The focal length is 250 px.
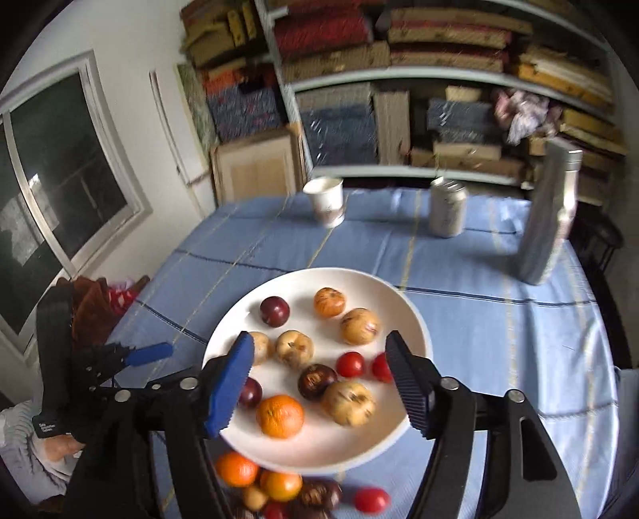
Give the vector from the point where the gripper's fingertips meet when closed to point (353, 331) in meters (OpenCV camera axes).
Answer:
(0.033, 0.027, 0.128)

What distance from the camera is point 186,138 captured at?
120.2 cm

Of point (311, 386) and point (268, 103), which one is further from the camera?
point (268, 103)

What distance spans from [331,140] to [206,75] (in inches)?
39.49

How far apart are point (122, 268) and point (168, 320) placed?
38.83 inches

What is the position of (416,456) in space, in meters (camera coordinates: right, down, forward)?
(0.091, 0.176, 0.172)

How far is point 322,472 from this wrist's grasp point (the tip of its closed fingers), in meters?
0.132

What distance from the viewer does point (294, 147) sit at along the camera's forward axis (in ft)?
3.845

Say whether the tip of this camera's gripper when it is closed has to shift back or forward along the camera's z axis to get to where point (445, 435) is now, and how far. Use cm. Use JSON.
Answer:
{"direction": "back", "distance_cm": 8.1}

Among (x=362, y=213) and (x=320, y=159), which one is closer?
(x=362, y=213)

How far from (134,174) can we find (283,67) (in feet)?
3.192

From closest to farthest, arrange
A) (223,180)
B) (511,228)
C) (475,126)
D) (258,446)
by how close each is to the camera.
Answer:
(258,446), (511,228), (475,126), (223,180)

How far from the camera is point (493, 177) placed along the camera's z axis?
0.943 meters

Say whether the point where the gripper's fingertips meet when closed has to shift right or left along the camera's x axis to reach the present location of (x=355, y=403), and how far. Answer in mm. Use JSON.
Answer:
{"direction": "right", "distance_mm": 28}

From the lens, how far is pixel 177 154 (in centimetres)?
118.5

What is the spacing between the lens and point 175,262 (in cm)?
50.1

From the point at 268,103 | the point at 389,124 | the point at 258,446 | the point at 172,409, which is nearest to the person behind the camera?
the point at 172,409

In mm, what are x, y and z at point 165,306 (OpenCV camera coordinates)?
(-302, 66, 404)

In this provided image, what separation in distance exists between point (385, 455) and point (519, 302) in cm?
26.3

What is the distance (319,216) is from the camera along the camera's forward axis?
0.469 meters

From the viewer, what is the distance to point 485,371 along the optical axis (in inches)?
8.38

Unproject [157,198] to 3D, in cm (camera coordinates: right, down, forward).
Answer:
(-94.8, -42.7, 114.8)

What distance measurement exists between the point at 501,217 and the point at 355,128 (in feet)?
3.184

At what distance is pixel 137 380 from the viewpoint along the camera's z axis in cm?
29.1

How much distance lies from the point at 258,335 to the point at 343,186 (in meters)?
1.235

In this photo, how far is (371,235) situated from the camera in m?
0.436

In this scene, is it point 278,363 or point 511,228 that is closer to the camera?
point 278,363
